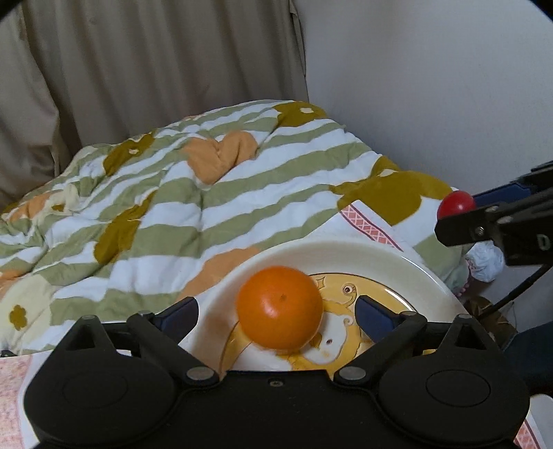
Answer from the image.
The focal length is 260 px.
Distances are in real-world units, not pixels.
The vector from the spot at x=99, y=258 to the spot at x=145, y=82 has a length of 85.2 cm.
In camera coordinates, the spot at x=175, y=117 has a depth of 105.9 cm.
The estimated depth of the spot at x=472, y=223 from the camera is 11.1 cm.
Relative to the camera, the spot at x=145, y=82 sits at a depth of 87.4 cm.
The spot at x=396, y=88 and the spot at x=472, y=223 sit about 74.3 cm from each other.
